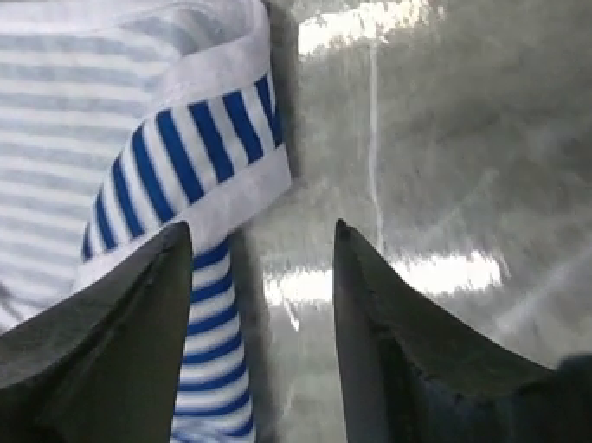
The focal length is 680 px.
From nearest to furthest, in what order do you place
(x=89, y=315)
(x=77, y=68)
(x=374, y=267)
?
(x=89, y=315)
(x=374, y=267)
(x=77, y=68)

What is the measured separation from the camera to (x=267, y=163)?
0.606 feet

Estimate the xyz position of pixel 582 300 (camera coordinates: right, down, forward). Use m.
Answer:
(0.071, 0.019, 0.173)

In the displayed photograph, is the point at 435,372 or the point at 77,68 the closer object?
the point at 435,372

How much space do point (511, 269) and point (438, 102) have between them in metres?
0.047

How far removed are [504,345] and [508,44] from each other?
80 mm

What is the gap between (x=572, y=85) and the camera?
155mm

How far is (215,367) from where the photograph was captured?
0.690ft

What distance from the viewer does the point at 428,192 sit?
0.179 m

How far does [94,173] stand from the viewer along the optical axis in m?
0.222

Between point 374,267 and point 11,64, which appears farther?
point 11,64

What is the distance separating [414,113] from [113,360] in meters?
0.111

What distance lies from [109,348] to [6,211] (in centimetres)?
18.1

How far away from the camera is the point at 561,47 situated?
0.153 meters

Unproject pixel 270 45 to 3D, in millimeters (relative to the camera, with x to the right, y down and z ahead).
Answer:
(-7, -48, 181)

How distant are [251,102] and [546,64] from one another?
7.4cm

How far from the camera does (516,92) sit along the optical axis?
16.1 cm

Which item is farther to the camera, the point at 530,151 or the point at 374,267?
the point at 530,151

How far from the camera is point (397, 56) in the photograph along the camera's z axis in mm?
169

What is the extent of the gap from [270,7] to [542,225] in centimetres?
9.0

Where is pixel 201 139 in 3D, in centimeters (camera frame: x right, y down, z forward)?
(-2.5, -2.2, 17.8)

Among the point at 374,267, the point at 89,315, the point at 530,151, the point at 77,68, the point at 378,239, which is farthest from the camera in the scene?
the point at 77,68

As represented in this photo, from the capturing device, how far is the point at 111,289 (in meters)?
0.105
